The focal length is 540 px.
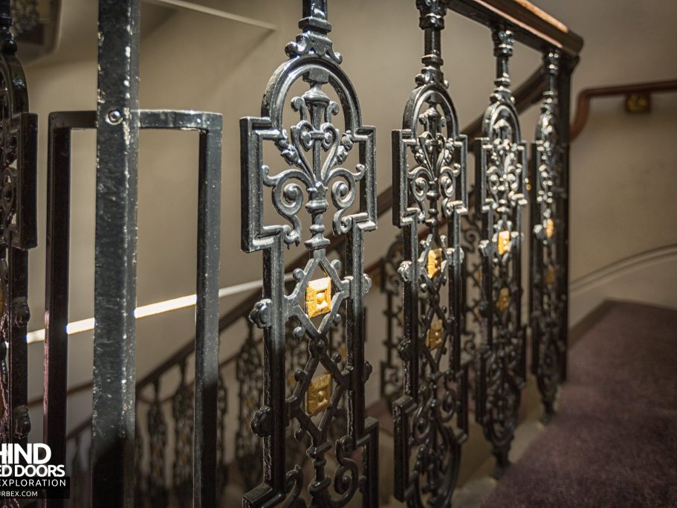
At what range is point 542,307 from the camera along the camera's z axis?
5.99 feet

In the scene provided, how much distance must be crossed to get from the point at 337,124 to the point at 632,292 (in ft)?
6.79

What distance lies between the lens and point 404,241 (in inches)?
42.8

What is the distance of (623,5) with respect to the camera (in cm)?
302

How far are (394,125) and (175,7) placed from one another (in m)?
1.69

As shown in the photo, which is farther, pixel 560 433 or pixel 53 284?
pixel 560 433

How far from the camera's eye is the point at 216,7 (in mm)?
3300

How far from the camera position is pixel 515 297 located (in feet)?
5.27

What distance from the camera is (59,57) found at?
109 inches

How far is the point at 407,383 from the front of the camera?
3.78 feet

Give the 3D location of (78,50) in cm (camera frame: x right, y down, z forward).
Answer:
(-139, -109, 283)

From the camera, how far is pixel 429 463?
125 cm

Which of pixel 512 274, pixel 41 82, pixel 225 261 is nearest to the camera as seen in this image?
pixel 512 274

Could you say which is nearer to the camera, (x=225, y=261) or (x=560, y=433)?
(x=560, y=433)

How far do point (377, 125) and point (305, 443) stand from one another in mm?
1704

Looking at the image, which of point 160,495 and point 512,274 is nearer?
point 512,274

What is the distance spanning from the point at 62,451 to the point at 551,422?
59.6 inches

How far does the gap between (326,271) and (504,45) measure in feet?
2.87

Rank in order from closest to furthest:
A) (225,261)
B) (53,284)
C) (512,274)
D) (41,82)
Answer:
(53,284), (512,274), (41,82), (225,261)

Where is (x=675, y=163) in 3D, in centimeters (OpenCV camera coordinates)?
(183, -49, 296)

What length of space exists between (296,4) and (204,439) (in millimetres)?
2568

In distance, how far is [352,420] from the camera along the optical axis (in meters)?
1.00

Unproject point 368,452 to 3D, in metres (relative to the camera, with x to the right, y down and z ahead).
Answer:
(0.06, 0.39, 1.06)
